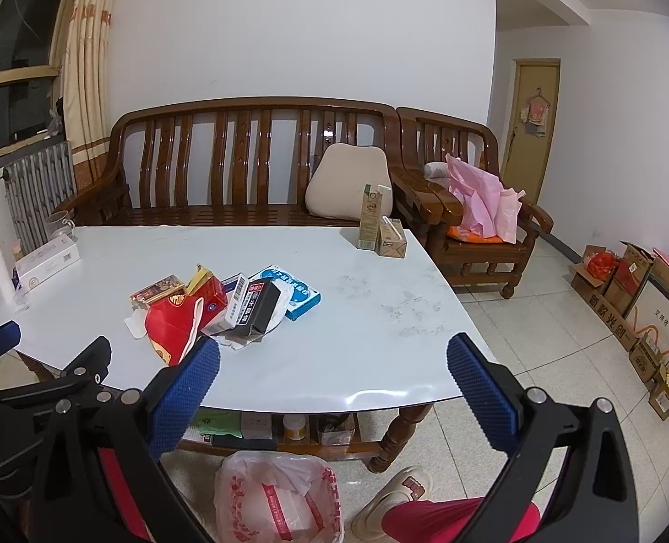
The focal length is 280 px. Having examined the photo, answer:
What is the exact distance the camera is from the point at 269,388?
0.307 m

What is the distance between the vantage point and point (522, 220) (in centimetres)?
117.3

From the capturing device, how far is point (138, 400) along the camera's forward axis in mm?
62

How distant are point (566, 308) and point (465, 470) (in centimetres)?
129.8

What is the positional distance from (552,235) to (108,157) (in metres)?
3.573

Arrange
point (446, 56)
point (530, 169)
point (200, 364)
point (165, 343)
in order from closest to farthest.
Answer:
point (200, 364) → point (165, 343) → point (446, 56) → point (530, 169)

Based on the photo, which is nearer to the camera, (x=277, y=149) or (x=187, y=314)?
(x=187, y=314)

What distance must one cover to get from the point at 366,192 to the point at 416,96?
4.054 ft

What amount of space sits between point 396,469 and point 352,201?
1.080 m

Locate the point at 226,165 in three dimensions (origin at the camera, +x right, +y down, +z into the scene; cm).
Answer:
(-58.0, -56.4, 136.4)

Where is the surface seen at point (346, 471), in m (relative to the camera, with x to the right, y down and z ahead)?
(0.033, 0.549, 0.630)

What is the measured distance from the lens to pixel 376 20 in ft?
3.520

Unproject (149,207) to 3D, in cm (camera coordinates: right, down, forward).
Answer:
(-106.8, -35.6, 134.8)

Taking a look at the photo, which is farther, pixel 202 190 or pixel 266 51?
pixel 202 190

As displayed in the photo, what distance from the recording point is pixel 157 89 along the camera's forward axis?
111.5 centimetres

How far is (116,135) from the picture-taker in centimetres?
110.0

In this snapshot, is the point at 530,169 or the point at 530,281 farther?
the point at 530,169

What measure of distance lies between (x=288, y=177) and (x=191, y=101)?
2.425ft

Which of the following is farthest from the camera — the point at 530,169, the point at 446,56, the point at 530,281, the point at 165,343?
the point at 530,169

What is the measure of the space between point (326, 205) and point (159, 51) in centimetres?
136.3

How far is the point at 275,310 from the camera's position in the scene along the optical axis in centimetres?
38.2

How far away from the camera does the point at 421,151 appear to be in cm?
142.8

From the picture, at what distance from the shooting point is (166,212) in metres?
1.299
